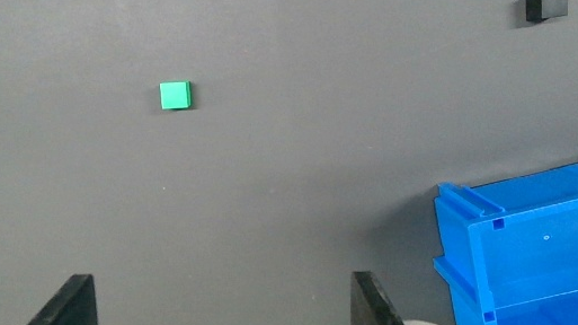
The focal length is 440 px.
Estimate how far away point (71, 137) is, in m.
0.637
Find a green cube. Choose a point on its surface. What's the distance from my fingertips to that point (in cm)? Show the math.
Where the fingertips would meet: pixel (225, 302), depth ≈ 16.4 cm
Green cube: pixel (175, 91), depth ≈ 59.4 cm
Ahead = object depth - fingertip depth = 59.4 - 16.4 = 43.0 cm
Right of the fingertips ≈ -9.5 cm
Down from the fingertips ≈ -12.3 cm
Distance = √(ahead² + right² + down²) = √(43.0² + (-9.5)² + (-12.3)²) = 45.7 cm
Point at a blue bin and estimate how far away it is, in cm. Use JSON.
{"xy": [523, 264], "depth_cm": 66.3}
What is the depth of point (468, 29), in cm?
61.0
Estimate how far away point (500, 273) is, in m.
0.666
